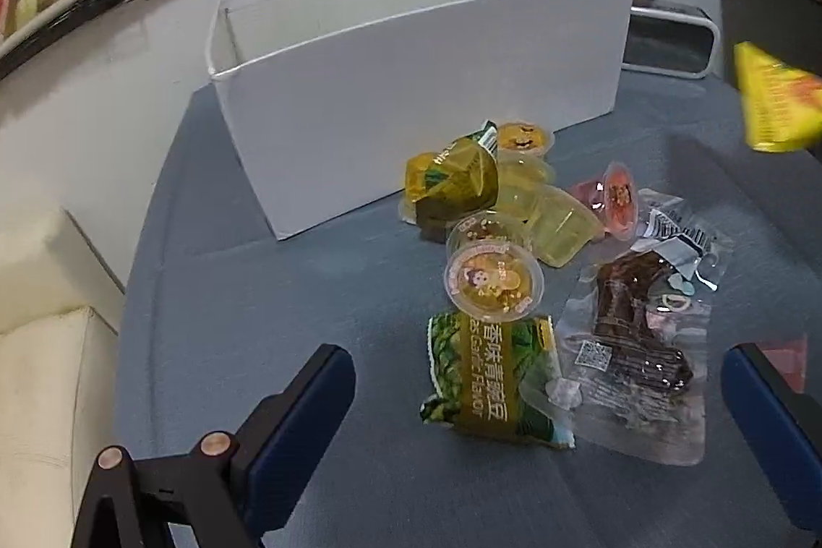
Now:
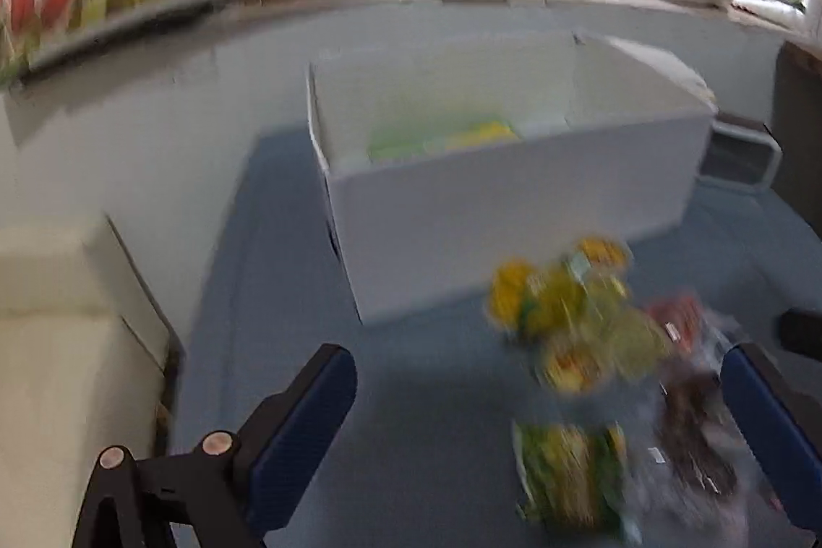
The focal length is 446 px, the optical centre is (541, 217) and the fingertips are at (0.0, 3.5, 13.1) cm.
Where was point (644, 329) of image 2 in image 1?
[569, 209]
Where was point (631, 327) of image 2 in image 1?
[553, 207]
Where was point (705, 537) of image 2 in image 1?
[652, 437]
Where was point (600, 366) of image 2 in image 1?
[519, 251]
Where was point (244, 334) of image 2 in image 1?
[172, 270]
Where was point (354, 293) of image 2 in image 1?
[263, 205]
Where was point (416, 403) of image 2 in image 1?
[328, 311]
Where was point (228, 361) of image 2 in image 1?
[157, 297]
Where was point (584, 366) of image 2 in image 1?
[498, 249]
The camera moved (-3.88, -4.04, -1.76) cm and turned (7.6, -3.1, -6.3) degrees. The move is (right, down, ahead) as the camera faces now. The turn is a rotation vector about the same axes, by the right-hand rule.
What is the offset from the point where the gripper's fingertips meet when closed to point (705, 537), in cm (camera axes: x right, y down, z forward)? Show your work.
Match in image 1: (652, 437)
Lens distortion: too large to triangulate
Estimated depth ≈ 18.6 cm
Right of the camera ≈ 9.0 cm
Down from the camera ≈ 17.6 cm
From the fingertips = (right, down, depth) − fingertips = (9.0, 17.6, 18.6) − (0.0, 3.5, 13.1) = (9.0, 14.1, 5.5) cm
Between the fingers? no
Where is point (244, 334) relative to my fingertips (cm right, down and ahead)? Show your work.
Match in image 1: (172, 270)
Lens distortion: too large to triangulate
Estimated depth ≈ 25.1 cm
Right of the camera ≈ -20.6 cm
Down from the camera ≈ 8.1 cm
From the fingertips = (right, down, depth) − fingertips = (-20.6, 8.1, 25.1) − (0.0, 3.5, 13.1) = (-20.6, 4.6, 12.0) cm
Between the fingers? no
